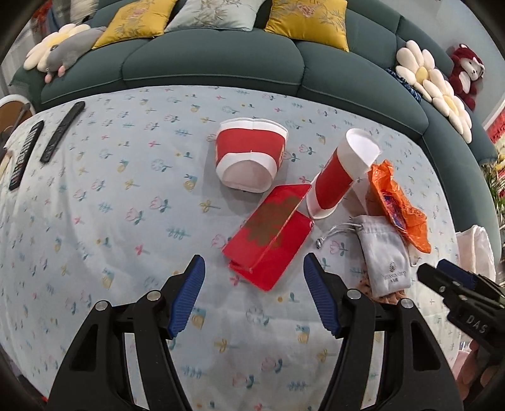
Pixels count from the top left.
If you measured the red envelope located at column 264, row 247 with a tape, what would you get along its longest side? [cm] Just the number.
10.0

Tell me how wide the red envelope located at column 264, row 247 is. [cm] Just the number.
5.7

How far off is the red envelope located at column 264, row 247 from whoever took this picture? [cm] Just the number.
14.1

How far into the scene is the orange plastic bag located at column 409, row 220, counting from the camera? [cm] Just the number.
20.7

